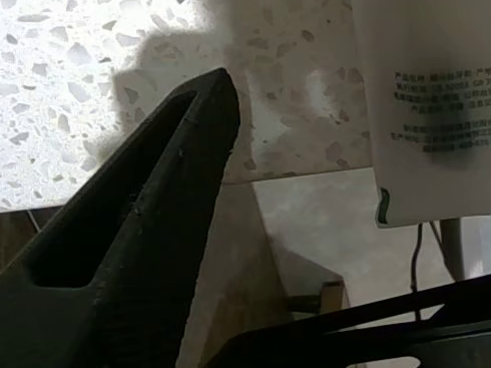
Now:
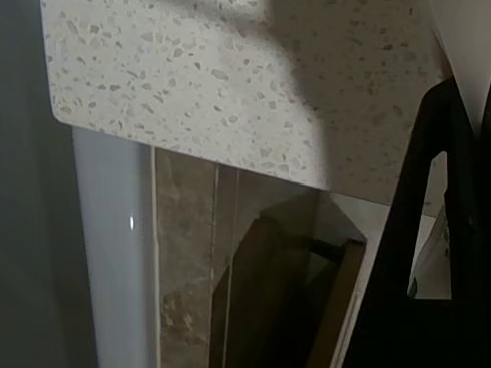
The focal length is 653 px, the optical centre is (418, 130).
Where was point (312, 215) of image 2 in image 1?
[275, 273]
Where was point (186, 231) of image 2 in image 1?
hidden
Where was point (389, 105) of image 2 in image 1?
out of view
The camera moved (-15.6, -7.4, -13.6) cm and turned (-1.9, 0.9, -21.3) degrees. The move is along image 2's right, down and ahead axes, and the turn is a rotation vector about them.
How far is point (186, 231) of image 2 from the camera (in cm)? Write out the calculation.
In image 1: hidden, so can't triangulate
Depth: about 67.7 cm
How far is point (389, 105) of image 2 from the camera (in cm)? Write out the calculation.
In image 1: out of view, so can't triangulate
Depth: about 26.0 cm
